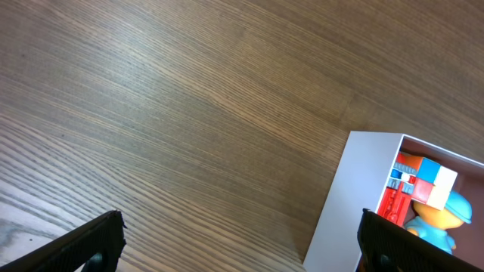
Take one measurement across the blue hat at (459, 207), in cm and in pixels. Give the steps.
True size ≈ 2.3 cm
Edges: (454, 215), (465, 199)
Size in pixels = √((465 - 454)² + (215 - 199)²) = 19 px
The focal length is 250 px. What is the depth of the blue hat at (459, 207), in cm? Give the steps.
Depth = focal length × true size / size in pixels = 250 × 2.3 / 19 = 30.3 cm
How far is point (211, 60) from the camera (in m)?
0.298
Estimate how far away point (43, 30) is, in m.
0.274
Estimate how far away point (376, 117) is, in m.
0.326
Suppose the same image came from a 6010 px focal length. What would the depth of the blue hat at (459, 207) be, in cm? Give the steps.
Depth = focal length × true size / size in pixels = 6010 × 2.3 / 19 = 727.5 cm
